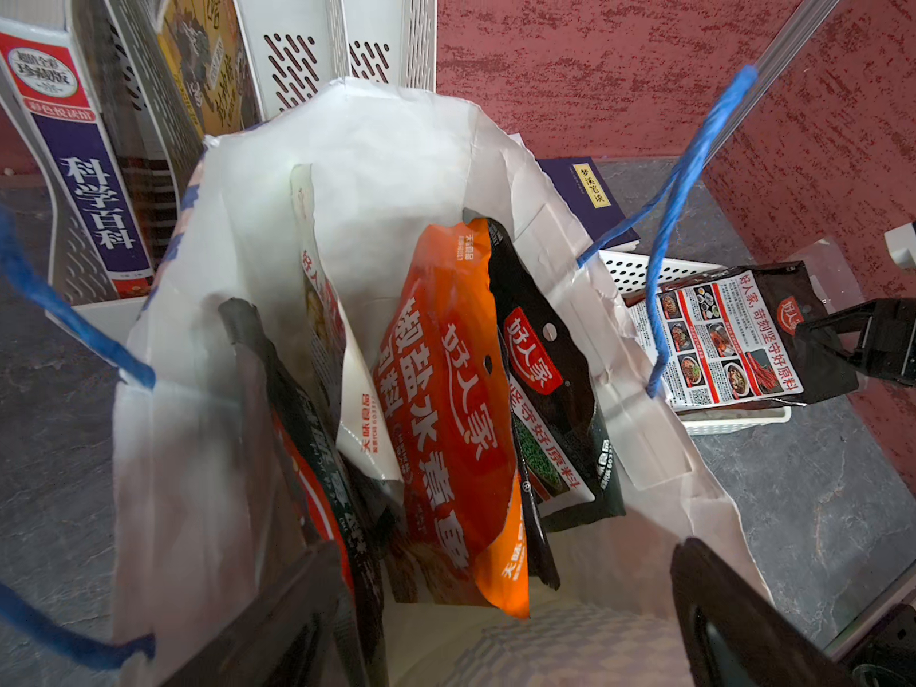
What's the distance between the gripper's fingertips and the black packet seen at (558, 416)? 0.105 metres
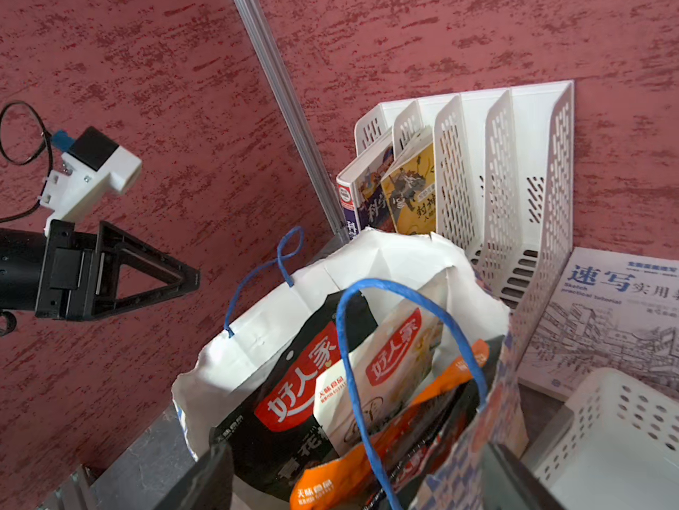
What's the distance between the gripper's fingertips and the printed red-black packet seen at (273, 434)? 0.252 metres
